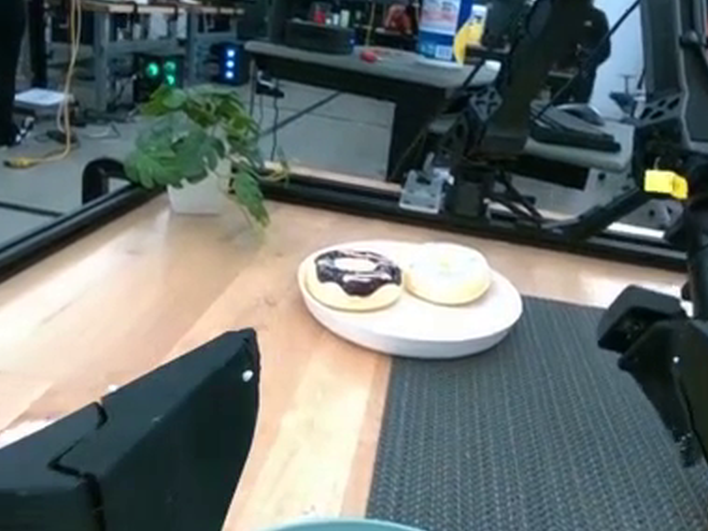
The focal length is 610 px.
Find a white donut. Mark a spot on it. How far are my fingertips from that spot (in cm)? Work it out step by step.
Where the fingertips would meet: at (464, 340), depth: about 11.0 cm
White donut: at (447, 277), depth: about 53.0 cm
Forward = object depth - fingertip depth = 53.0 - 11.0 = 42.0 cm
Right of the fingertips: about 2.4 cm
Down from the fingertips: about 1.9 cm
Straight-line distance = sqrt(forward^2 + right^2 + down^2) = sqrt(42.0^2 + 2.4^2 + 1.9^2) = 42.1 cm
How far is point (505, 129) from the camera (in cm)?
69.3
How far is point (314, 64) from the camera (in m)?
1.168
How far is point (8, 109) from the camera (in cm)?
337.6
